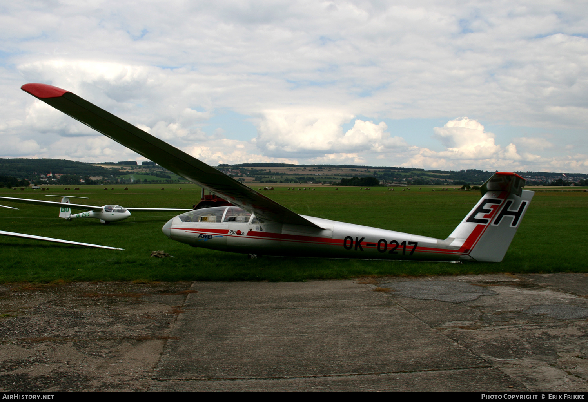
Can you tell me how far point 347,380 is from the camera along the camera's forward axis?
3904mm

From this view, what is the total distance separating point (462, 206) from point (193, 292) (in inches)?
1487

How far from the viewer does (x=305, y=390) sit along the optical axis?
145 inches

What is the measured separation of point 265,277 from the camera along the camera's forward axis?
29.0 ft

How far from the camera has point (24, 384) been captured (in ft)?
12.2

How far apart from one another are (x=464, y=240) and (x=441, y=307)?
12.7ft

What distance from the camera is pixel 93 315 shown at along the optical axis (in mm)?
5922

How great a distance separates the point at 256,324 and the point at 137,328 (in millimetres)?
1789

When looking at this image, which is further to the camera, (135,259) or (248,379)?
(135,259)

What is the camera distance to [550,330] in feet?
17.7

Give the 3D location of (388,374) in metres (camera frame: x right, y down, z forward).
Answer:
(1.08, 1.97, 4.05)

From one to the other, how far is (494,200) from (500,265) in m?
1.95

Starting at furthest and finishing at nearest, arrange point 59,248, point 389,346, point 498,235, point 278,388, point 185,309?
point 59,248 > point 498,235 > point 185,309 > point 389,346 > point 278,388

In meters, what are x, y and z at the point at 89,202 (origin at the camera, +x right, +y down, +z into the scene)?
(-26.20, 0.18, 45.59)

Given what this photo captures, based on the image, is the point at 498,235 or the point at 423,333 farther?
the point at 498,235

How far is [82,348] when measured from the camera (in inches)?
184

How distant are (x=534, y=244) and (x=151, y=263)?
14.2m

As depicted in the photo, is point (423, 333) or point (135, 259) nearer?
point (423, 333)

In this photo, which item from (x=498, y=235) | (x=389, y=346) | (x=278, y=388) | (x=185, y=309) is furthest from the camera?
(x=498, y=235)

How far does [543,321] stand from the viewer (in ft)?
19.0

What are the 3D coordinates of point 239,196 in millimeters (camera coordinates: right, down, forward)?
(-1368, -114, 8961)

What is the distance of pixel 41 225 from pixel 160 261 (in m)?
14.6

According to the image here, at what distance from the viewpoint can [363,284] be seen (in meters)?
8.23
